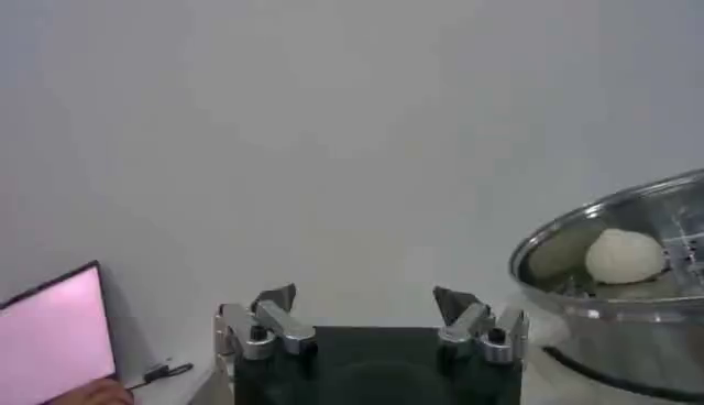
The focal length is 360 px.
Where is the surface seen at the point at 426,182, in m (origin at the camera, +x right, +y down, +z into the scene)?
(0.133, -0.036, 0.633)

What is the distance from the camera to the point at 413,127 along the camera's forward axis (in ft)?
2.047

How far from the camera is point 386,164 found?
63.7 cm

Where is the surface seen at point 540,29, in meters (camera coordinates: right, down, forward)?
(0.309, -0.281, 0.582)

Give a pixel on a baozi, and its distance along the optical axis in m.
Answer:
(625, 255), 0.393 m

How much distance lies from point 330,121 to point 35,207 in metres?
0.651

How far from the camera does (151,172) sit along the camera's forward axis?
70.2 cm

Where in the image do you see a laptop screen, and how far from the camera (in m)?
(55, 342), 0.728 m

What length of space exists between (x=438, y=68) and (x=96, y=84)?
64.6 centimetres

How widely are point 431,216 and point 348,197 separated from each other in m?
0.152

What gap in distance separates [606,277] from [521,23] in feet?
1.366

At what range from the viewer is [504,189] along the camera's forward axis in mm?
618

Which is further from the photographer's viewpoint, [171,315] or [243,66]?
[171,315]

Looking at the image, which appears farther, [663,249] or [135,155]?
[135,155]

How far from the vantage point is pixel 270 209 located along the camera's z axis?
67.6 centimetres

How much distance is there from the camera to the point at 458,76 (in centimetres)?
60.6

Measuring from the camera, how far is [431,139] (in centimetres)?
62.2

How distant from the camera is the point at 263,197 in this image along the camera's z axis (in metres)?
0.675

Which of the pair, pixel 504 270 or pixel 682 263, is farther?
pixel 504 270
